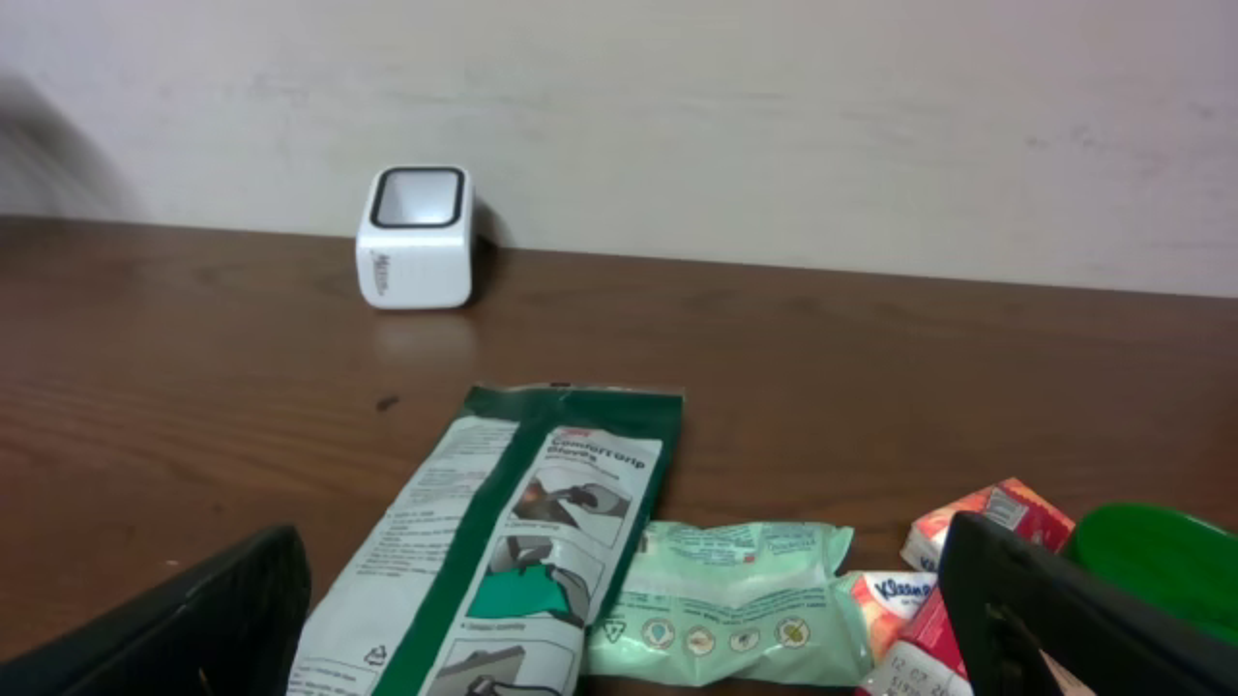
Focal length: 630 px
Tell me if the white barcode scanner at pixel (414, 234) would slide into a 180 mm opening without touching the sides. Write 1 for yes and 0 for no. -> 1
